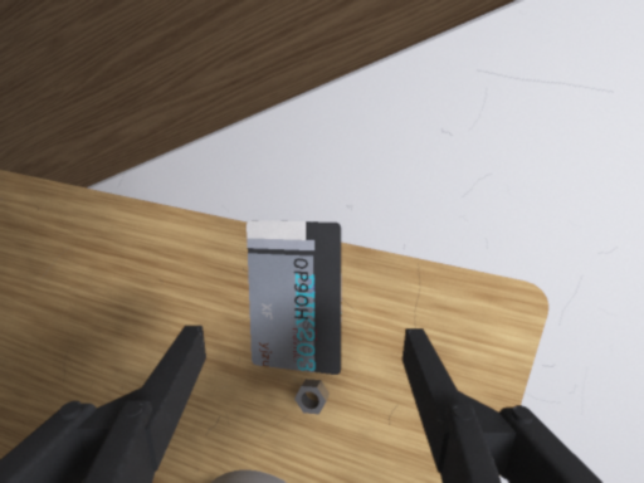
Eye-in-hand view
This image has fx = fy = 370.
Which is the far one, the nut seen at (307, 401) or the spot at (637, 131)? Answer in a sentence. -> Comparing how far the nut seen at (307, 401) and the spot at (637, 131) are from the camera, the farther is the nut seen at (307, 401).
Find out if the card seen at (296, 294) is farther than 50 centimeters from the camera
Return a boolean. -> false
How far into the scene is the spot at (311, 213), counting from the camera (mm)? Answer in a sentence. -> Looking through the camera, the spot at (311, 213) is about 200 millimeters away.
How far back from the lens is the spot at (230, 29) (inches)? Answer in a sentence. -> In this image, the depth of the spot at (230, 29) is roughly 40.2 inches.
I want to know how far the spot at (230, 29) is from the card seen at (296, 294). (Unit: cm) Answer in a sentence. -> The card seen at (296, 294) lies at a distance from the spot at (230, 29) of about 104.2 centimeters.
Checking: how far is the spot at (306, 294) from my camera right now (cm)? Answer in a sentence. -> From the viewpoint of this photo, the spot at (306, 294) is 20.7 centimeters away.
